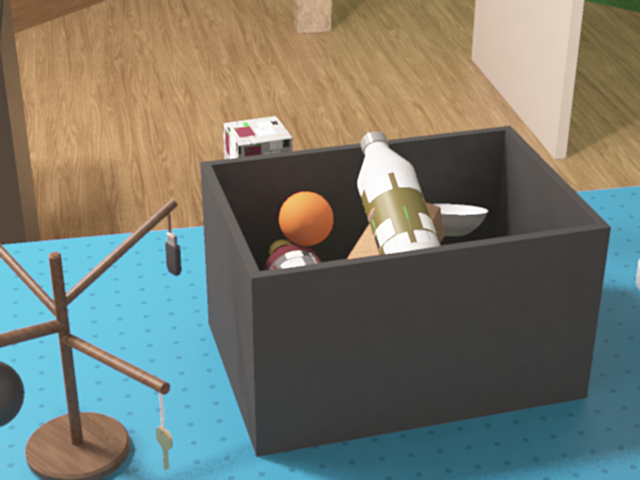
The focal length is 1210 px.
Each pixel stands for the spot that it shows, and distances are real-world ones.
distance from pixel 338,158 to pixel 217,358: 0.27 metres
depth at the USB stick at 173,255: 1.25 metres
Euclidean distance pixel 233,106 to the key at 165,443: 2.87 metres
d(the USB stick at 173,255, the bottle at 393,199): 0.24 metres
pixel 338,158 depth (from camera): 1.41 metres
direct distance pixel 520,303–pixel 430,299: 0.10 metres
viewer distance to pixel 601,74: 4.16 metres
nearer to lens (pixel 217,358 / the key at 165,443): the key at 165,443
